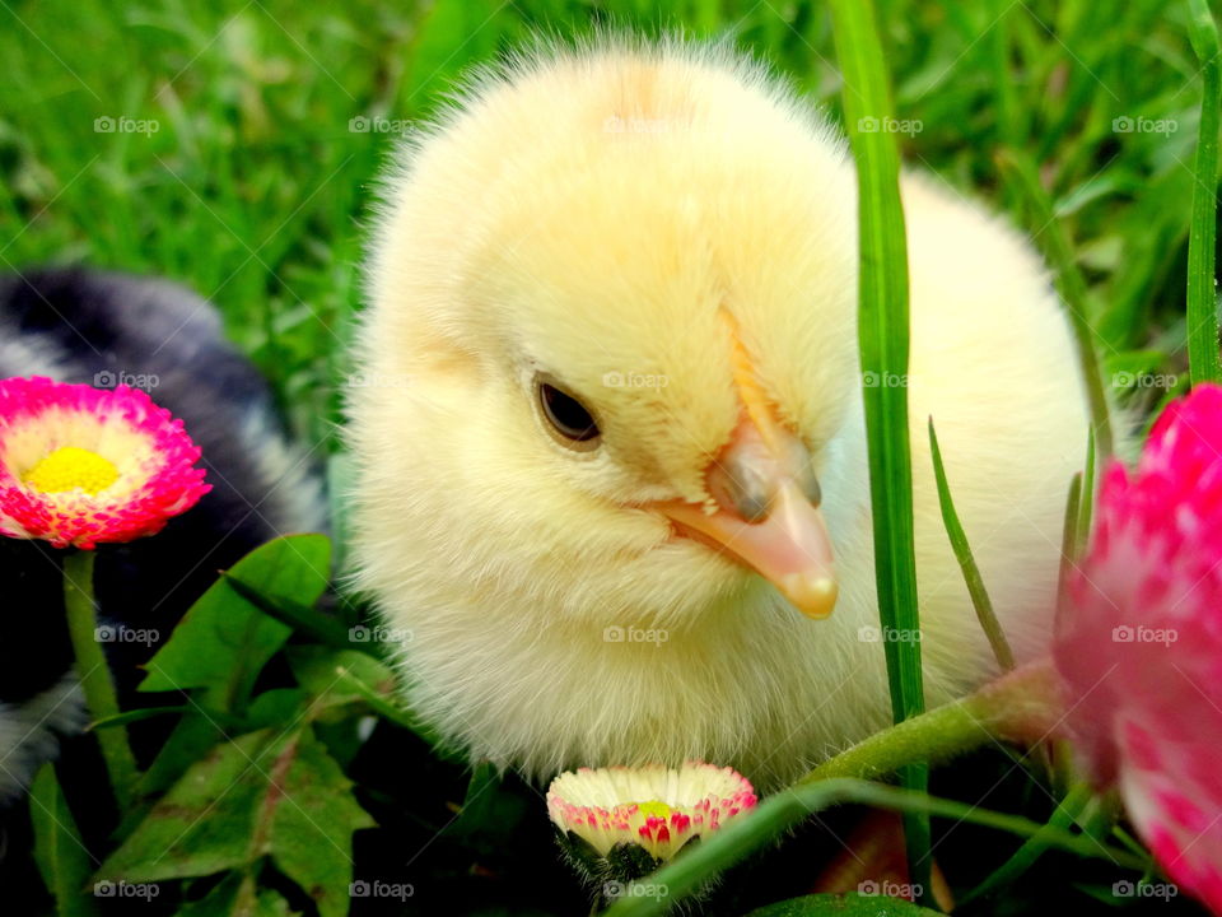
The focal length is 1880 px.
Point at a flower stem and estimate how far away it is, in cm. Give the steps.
Pixel: (955, 727)
Edges: (797, 783), (1054, 692)
Size in the image = √((1054 - 797)² + (783 - 692)²) = 273 px
Real size ≈ 1.7 cm
Distance from the camera = focal length × real size / size in the image = 1880 × 1.7 / 273 = 11.7 cm
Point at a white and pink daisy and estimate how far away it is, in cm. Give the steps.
Pixel: (647, 805)
Edges: (547, 810), (754, 800)
Size in the image = √((754 - 547)² + (810 - 800)²) = 207 px
Real size ≈ 1.4 cm
Distance from the camera = focal length × real size / size in the image = 1880 × 1.4 / 207 = 12.7 cm
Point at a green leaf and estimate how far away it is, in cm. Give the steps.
Pixel: (239, 624)
Edges: (155, 690), (323, 535)
Size in the image = √((323 - 155)² + (690 - 535)²) = 229 px
Real size ≈ 1.8 cm
Distance from the camera = focal length × real size / size in the image = 1880 × 1.8 / 229 = 14.8 cm
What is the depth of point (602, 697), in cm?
13.7
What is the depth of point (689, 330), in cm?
11.9
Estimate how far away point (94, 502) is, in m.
0.133
